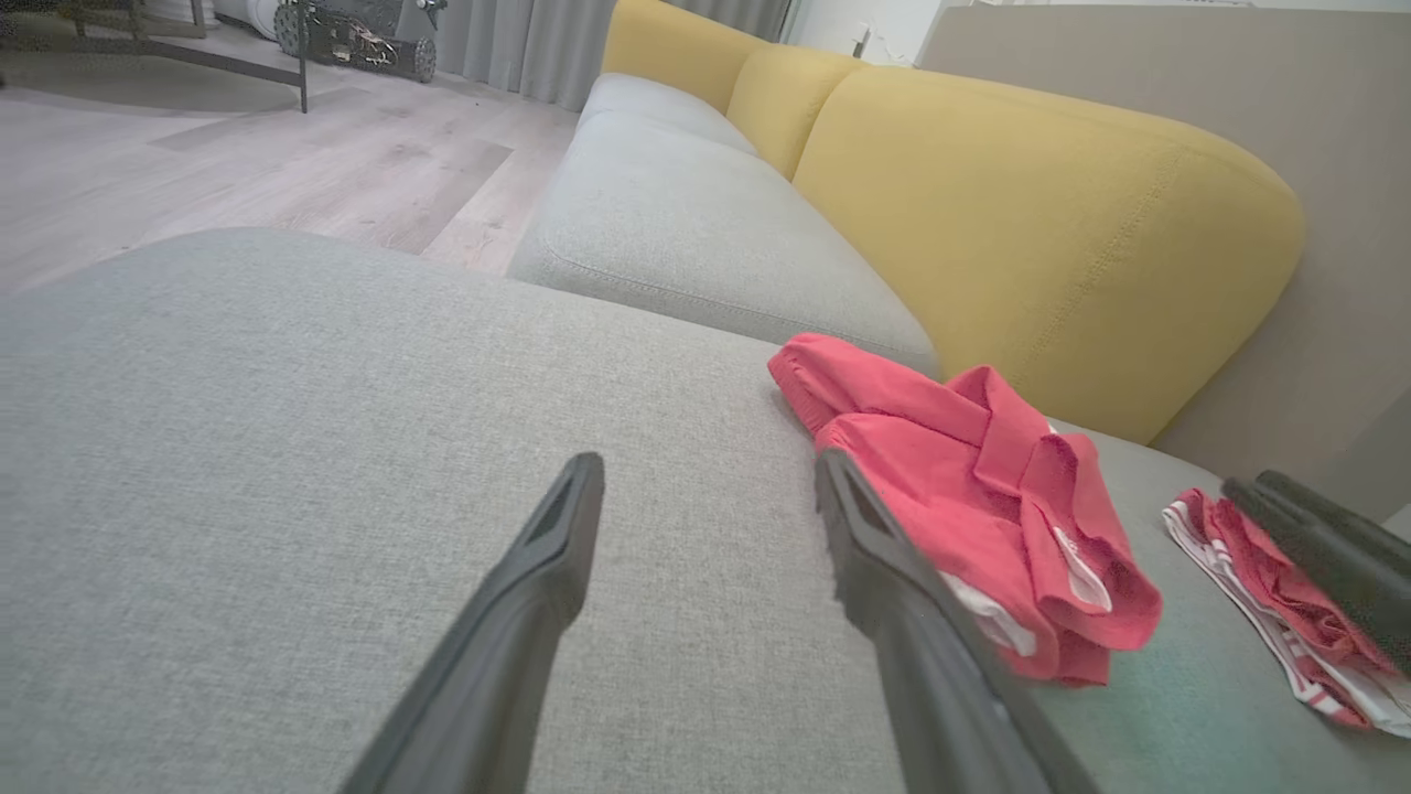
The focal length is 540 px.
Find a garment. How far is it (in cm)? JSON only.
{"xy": [987, 483], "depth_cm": 25.6}
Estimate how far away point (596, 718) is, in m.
0.174
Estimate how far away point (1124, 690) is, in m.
0.248
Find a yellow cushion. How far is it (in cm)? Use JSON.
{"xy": [1080, 235], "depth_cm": 60.8}
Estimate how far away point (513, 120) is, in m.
2.577
